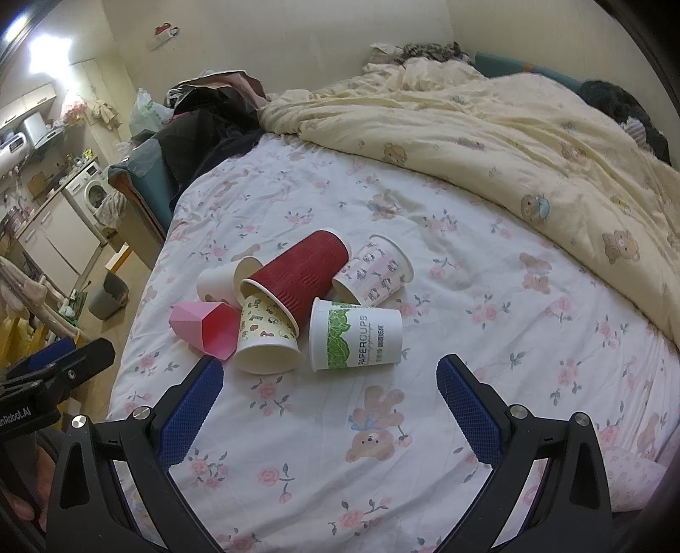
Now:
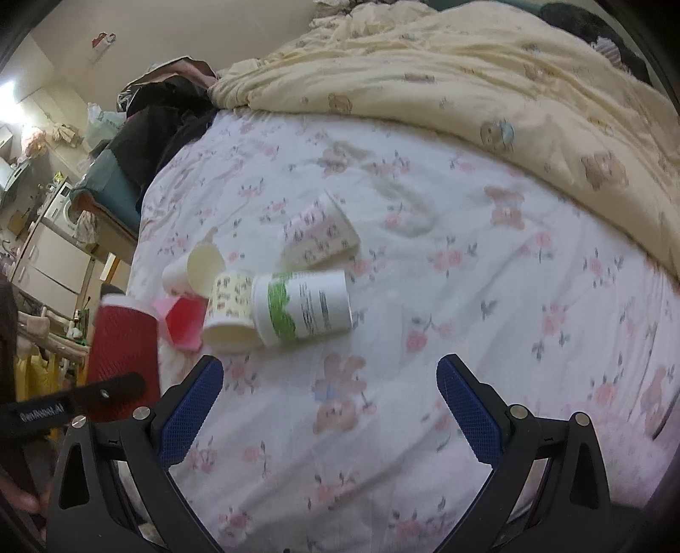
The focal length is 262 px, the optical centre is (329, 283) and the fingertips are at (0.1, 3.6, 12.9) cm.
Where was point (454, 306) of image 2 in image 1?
[488, 355]
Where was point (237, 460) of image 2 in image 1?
[252, 480]
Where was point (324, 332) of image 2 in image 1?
[371, 364]
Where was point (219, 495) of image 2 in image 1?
[224, 514]
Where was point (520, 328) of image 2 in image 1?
[541, 378]
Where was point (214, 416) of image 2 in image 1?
[231, 432]
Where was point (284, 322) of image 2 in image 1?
[340, 349]
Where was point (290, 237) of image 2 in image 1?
[345, 271]
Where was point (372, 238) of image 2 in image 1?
[418, 285]
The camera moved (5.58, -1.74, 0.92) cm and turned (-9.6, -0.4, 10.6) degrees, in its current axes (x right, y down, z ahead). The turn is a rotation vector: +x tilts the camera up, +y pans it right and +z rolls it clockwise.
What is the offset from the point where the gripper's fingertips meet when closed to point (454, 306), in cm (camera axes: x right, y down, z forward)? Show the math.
Same point in image 1: (488, 355)
Lens distortion: too large to triangulate
Depth ≈ 22.1 cm
Right of the camera ≈ 11.5 cm
Down from the camera ≈ 2.2 cm
Offset = (right, down, depth) - fingertips = (11.5, 2.2, 22.1) - (0.1, 3.6, 12.9) = (11.4, -1.4, 9.2) cm
Between the fingers? no
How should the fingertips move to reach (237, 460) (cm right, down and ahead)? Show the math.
Same point in image 1: (252, 480)
Lens distortion: too large to triangulate
Depth ≈ 21.4 cm
Right of the camera ≈ -9.5 cm
Down from the camera ≈ 18.4 cm
Offset = (right, down, depth) - fingertips = (-9.5, 18.4, 21.4) - (0.1, 3.6, 12.9) = (-9.6, 14.8, 8.5) cm
Between the fingers? no
